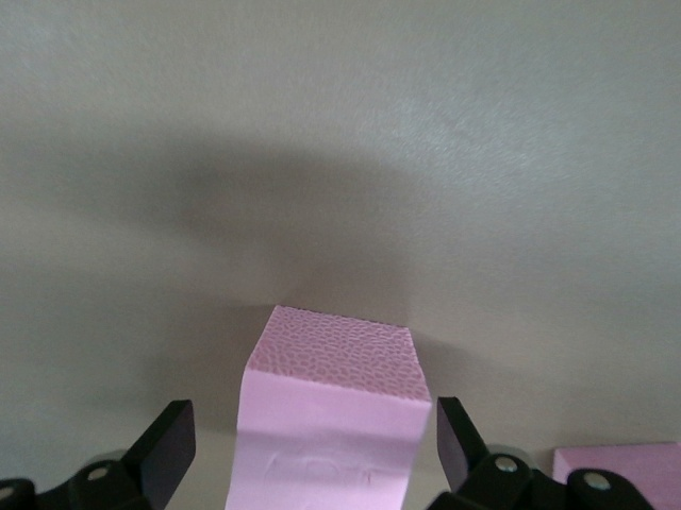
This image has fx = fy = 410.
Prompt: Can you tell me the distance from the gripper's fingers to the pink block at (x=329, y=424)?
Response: 4.0 cm

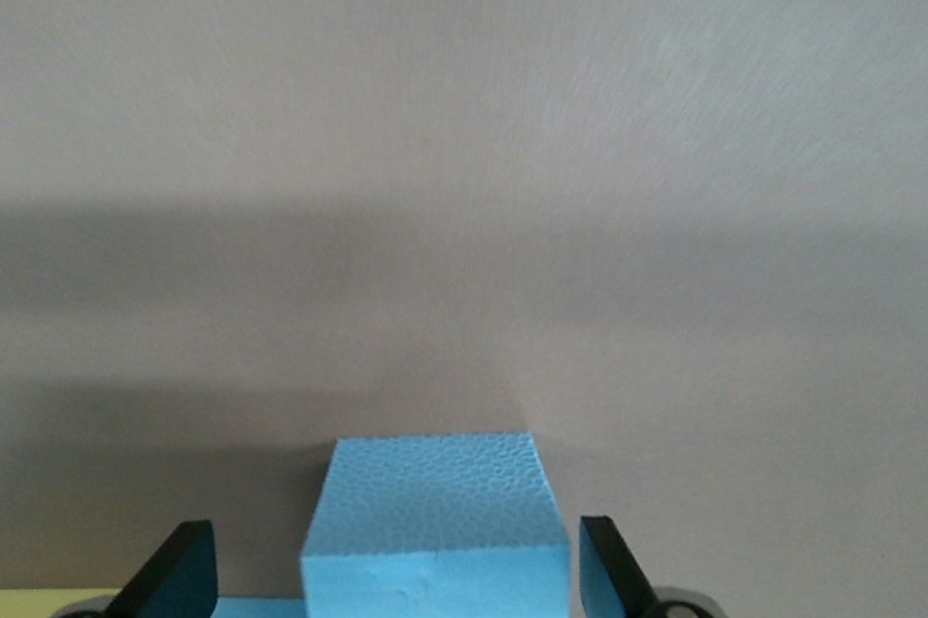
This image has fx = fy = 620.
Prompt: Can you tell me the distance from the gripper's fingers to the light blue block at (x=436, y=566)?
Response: 3.7 cm

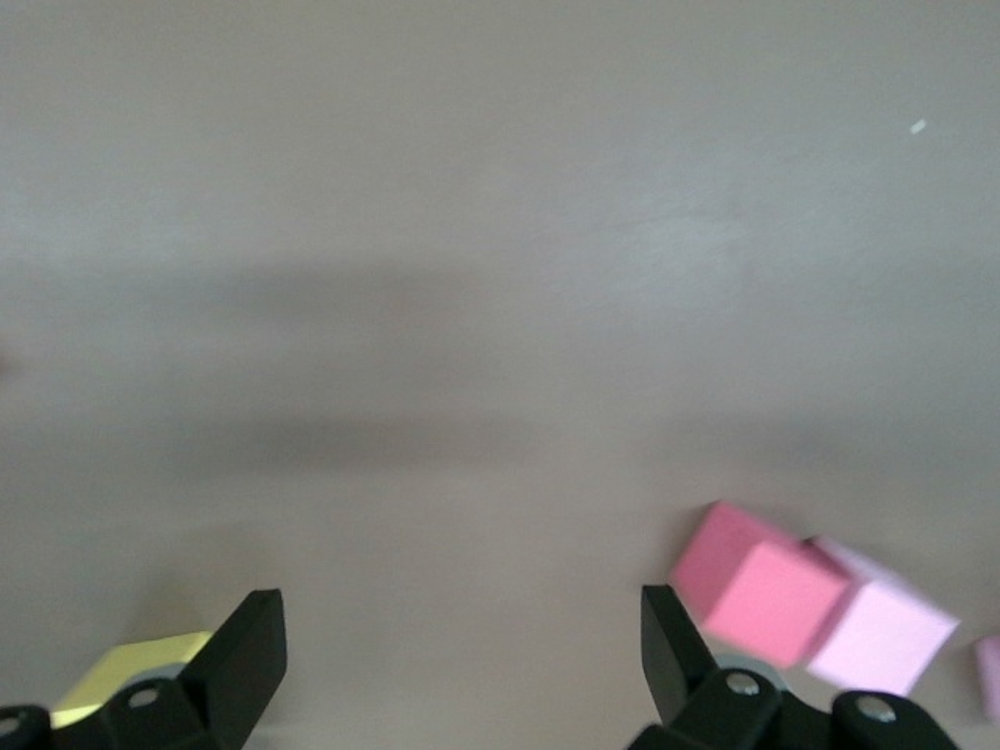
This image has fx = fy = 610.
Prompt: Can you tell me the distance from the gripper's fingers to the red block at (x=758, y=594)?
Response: 24.2 cm

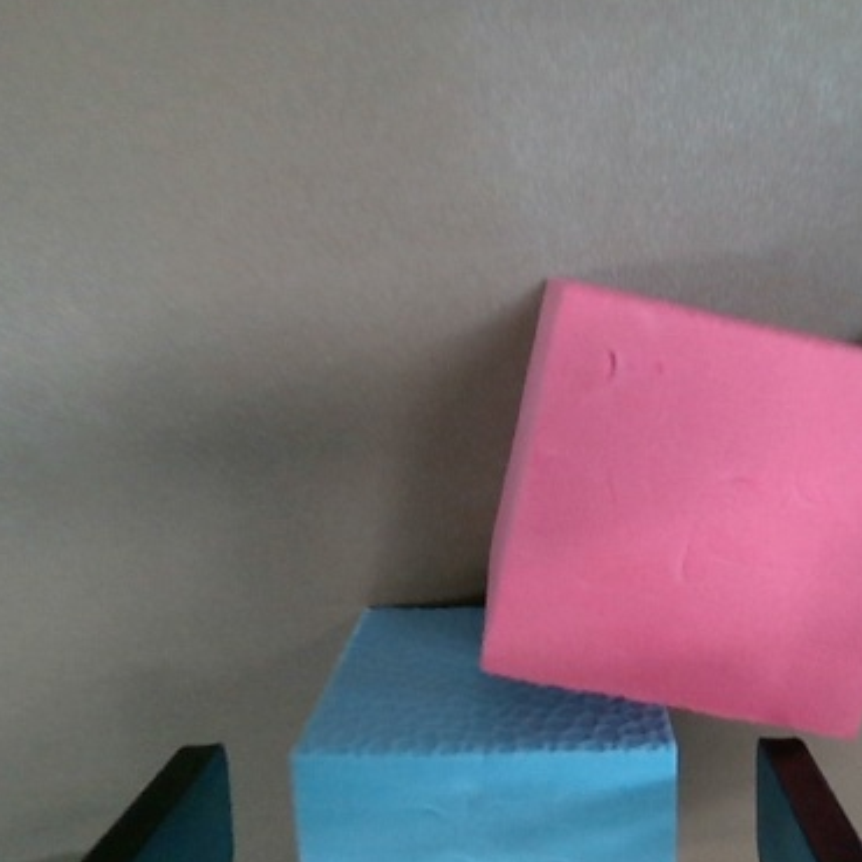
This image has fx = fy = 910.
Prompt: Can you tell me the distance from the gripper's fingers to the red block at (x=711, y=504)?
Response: 6.8 cm

